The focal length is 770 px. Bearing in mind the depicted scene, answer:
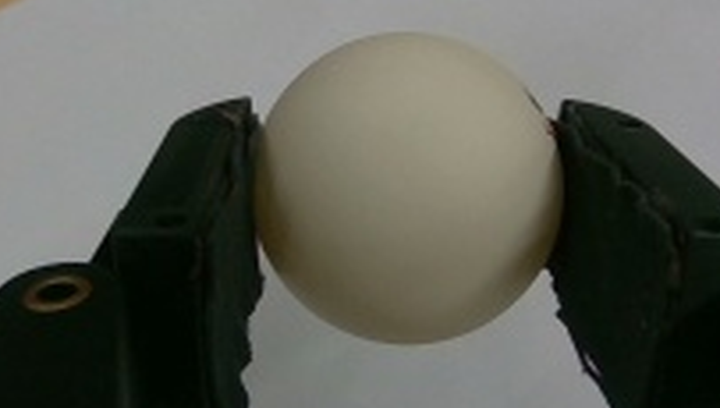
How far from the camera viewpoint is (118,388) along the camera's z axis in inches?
2.43

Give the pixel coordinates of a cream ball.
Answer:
(406,186)

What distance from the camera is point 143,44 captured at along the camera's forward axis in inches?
9.77

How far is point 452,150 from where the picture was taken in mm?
79

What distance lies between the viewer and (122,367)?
0.064m

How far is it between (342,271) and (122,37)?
0.187 m

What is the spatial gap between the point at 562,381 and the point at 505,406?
1.6 cm

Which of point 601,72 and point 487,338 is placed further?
point 601,72

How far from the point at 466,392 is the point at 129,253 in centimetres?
13.6

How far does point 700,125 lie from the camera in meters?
0.241

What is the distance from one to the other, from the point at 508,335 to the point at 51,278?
0.485 feet

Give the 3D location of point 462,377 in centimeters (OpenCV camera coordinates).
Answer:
(2.5, 4.3, 19.7)

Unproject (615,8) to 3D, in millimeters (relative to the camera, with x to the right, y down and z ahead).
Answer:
(89, -68, 265)

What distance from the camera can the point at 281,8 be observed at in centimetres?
25.9

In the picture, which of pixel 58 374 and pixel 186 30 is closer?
pixel 58 374

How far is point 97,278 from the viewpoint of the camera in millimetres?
74

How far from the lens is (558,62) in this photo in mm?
252

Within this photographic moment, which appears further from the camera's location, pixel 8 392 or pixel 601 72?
pixel 601 72
